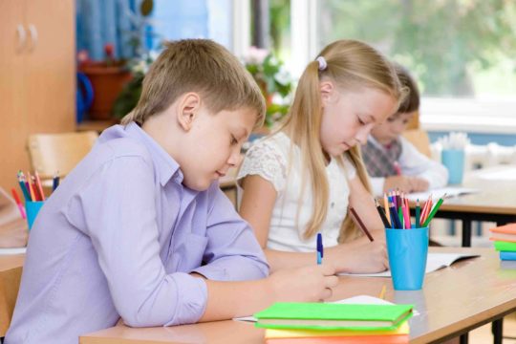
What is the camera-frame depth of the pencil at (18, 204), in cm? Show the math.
Edge pixels: (12, 188), (25, 217)
True span parallel to the image plane ≈ 6.4 cm
Span in pixels = √((25 − 12)² + (217 − 188)²) = 32 px
Focal length ≈ 1540 px
Distance = focal length × true span ÷ span in pixels = 1540 × 6.4 ÷ 32 = 308.0 cm
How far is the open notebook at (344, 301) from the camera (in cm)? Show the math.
Edge pixels: (234, 318), (419, 313)
True span parallel to the image plane ≈ 28.4 cm
Span in pixels = √((419 − 234)² + (318 − 313)²) = 185 px
Distance = focal length × true span ÷ span in pixels = 1540 × 28.4 ÷ 185 = 236.4 cm
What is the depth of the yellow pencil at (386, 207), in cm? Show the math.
Edge pixels: (386, 193), (390, 225)
True span parallel to the image plane ≈ 5.3 cm
Span in pixels = √((390 − 386)² + (225 − 193)²) = 32 px
Distance = focal length × true span ÷ span in pixels = 1540 × 5.3 ÷ 32 = 255.1 cm
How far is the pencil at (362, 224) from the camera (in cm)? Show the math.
Edge pixels: (349, 207), (372, 241)
True span parallel to the image plane ≈ 7.5 cm
Span in pixels = √((372 − 349)² + (241 − 207)²) = 41 px
Distance = focal length × true span ÷ span in pixels = 1540 × 7.5 ÷ 41 = 281.7 cm
